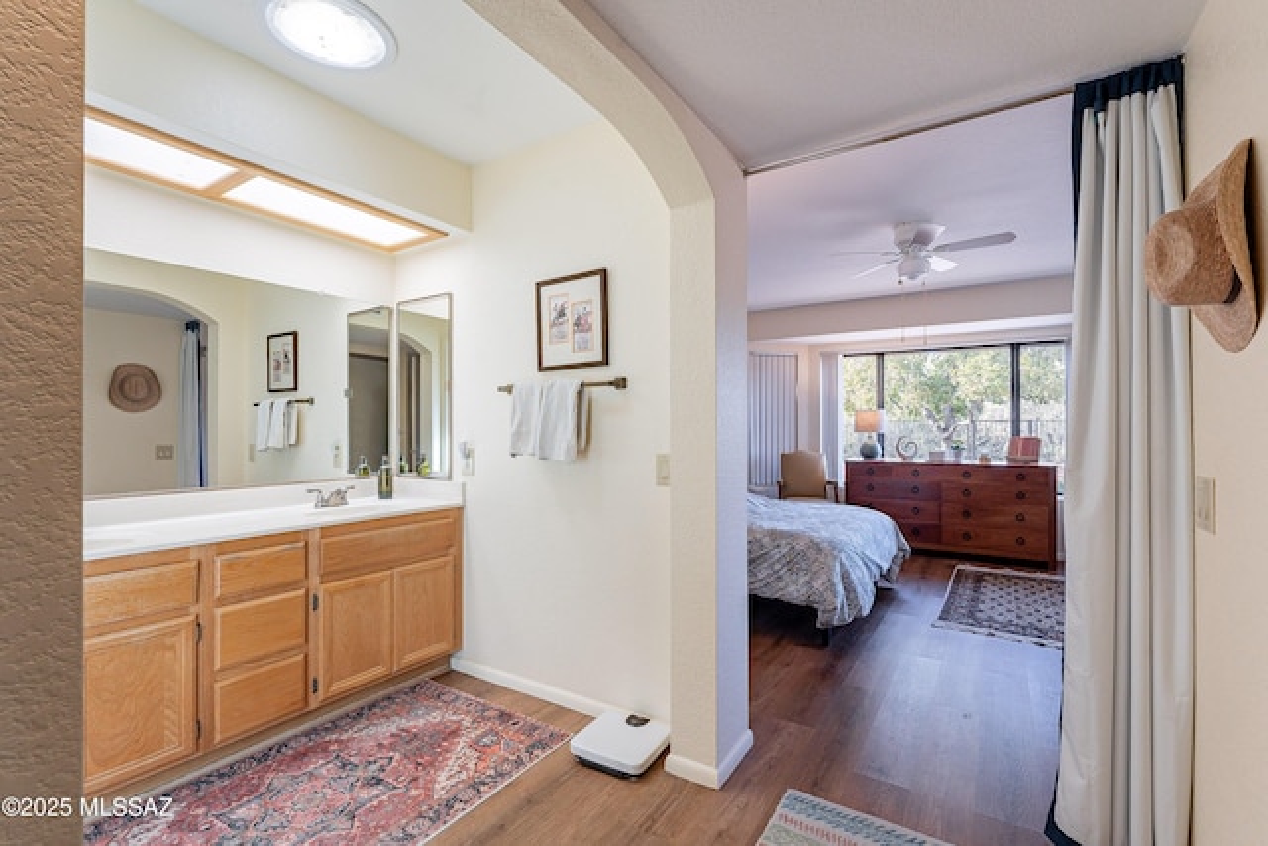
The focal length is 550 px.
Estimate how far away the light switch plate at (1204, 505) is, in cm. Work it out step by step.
Endpoints: (1205, 476), (1204, 532)
Actual span ≈ 13.7 cm
Span in the image = √((1205 - 1204)² + (532 - 476)²) = 56 px
Distance from the camera = focal length × actual span / span in the image = 550 × 13.7 / 56 = 134.6 cm
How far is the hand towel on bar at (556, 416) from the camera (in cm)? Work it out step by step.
Endpoints: (559, 380), (556, 461)
Actual span ≈ 35.2 cm
Span in the image = √((559 - 556)² + (461 - 380)²) = 81 px
Distance from the camera = focal length × actual span / span in the image = 550 × 35.2 / 81 = 239.0 cm
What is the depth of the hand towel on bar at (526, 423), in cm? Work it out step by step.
Endpoints: (526, 382), (523, 456)
Actual span ≈ 33.6 cm
Span in the image = √((526 - 523)² + (456 - 382)²) = 74 px
Distance from the camera = focal length × actual span / span in the image = 550 × 33.6 / 74 = 249.7 cm
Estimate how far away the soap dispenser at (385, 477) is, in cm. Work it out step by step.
Endpoints: (385, 455), (385, 500)
Actual span ≈ 24.5 cm
Span in the image = 500 - 455 = 45 px
Distance from the camera = focal length × actual span / span in the image = 550 × 24.5 / 45 = 299.4 cm
